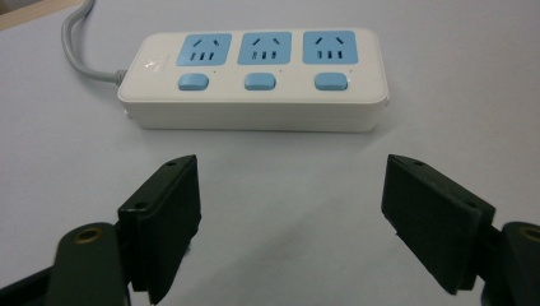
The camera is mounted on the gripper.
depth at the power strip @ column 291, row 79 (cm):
16.7
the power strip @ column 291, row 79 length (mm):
165
